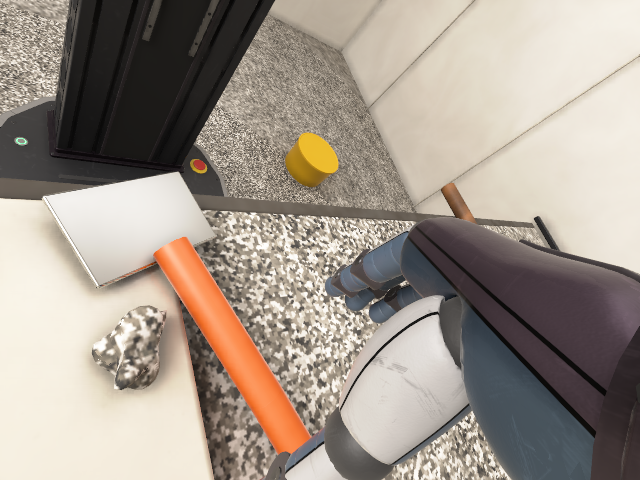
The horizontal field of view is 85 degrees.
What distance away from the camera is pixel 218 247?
0.249m

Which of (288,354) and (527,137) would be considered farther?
(527,137)

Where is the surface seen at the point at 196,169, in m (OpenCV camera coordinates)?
(-0.337, -0.192, 0.955)

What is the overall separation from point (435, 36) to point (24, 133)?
2.124 m

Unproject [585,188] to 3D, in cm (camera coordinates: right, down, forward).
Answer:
(118.0, -22.9, 155.6)

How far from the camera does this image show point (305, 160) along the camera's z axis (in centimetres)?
151.1

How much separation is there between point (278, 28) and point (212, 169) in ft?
5.412

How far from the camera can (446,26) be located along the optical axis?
203.2cm

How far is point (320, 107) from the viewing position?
6.736ft

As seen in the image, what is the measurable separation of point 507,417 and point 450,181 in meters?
2.109

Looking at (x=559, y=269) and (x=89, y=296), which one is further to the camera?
(x=89, y=296)

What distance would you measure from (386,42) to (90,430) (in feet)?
8.740

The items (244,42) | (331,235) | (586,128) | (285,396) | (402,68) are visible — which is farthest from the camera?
(402,68)

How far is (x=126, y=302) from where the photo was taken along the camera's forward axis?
0.580 ft

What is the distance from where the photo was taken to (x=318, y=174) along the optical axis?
155.1 centimetres

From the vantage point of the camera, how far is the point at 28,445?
0.133m

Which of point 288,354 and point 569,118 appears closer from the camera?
point 288,354

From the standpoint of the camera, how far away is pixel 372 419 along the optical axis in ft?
0.251

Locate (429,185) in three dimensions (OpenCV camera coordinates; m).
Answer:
(0.663, -0.330, 2.117)

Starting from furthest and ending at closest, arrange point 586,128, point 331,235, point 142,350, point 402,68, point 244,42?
point 402,68 > point 586,128 > point 244,42 > point 331,235 > point 142,350

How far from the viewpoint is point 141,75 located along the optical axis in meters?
0.646

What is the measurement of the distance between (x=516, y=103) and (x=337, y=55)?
4.459 ft

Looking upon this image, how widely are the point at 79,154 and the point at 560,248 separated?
1869mm
